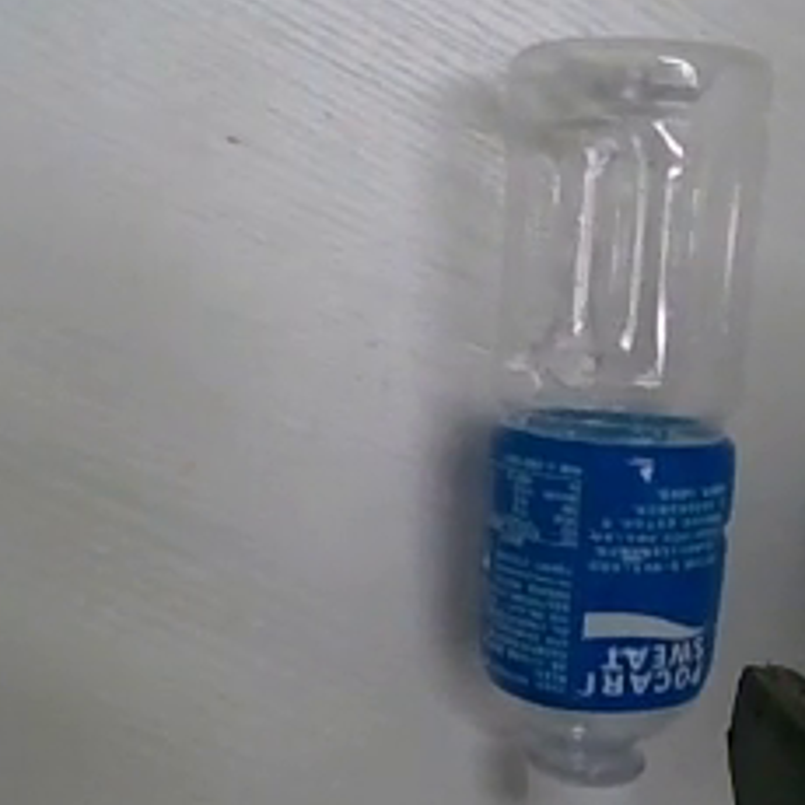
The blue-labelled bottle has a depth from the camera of 0.377 m.
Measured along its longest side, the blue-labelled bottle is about 0.202 m.
